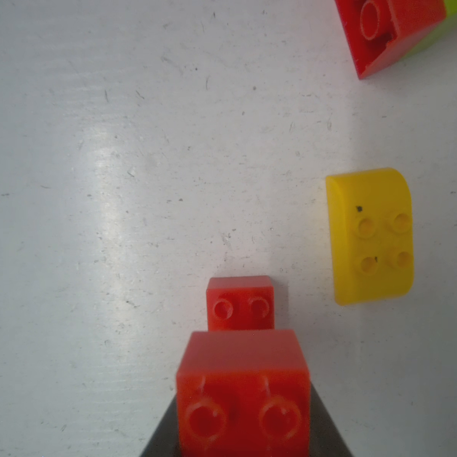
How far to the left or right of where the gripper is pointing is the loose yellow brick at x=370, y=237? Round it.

With respect to the gripper tips, the lateral displacement of the loose yellow brick at x=370, y=237 is 6 cm to the right.

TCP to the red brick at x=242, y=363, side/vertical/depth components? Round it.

Along the gripper's own axes, the red brick at x=242, y=363 is offset from the fingertips by 0 cm to the right, 3 cm up and 2 cm back.

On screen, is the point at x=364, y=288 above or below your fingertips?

The point at x=364, y=288 appears above the fingertips in the frame.

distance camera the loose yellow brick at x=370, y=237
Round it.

The camera sees the loose yellow brick at x=370, y=237 at a depth of 11 cm.

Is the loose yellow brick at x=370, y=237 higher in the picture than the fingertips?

Yes.

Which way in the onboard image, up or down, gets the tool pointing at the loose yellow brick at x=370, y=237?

In the gripper's camera frame, the direction toward the loose yellow brick at x=370, y=237 is up.

